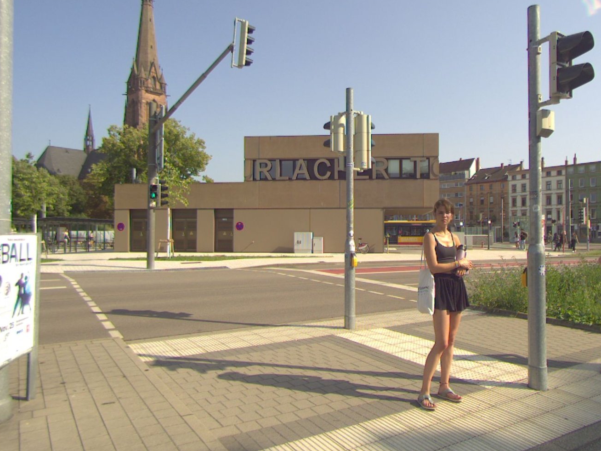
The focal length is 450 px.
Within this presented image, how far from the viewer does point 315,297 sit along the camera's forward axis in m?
9.65

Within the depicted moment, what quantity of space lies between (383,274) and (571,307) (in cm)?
733

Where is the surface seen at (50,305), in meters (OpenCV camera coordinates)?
(-4.41, 1.36, 8.38)

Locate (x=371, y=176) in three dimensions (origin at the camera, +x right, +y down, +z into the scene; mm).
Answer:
(4632, -3061, 29334)

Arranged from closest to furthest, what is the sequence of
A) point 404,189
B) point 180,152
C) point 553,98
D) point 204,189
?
point 553,98 < point 404,189 < point 204,189 < point 180,152

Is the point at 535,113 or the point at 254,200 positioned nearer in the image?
the point at 535,113

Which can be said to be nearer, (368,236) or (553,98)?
(553,98)

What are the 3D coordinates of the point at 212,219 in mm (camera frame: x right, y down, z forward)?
(-5914, -396, 31212)

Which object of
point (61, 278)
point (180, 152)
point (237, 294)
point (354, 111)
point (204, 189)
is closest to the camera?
point (354, 111)

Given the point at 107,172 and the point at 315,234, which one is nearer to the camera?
the point at 315,234

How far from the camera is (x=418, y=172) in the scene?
31.5 m

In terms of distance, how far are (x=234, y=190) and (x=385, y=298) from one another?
884 inches

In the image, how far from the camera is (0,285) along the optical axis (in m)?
3.31

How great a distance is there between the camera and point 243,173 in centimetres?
3061

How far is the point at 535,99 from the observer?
406 centimetres

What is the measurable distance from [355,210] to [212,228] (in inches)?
382

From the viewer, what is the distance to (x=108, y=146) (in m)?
81.6

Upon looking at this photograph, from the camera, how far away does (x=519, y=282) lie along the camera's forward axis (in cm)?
428

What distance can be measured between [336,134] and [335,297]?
12.2 ft

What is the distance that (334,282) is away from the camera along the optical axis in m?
11.8

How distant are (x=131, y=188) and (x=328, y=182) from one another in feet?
44.4

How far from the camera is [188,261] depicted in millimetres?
19199

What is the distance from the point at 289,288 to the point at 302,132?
20.5 meters
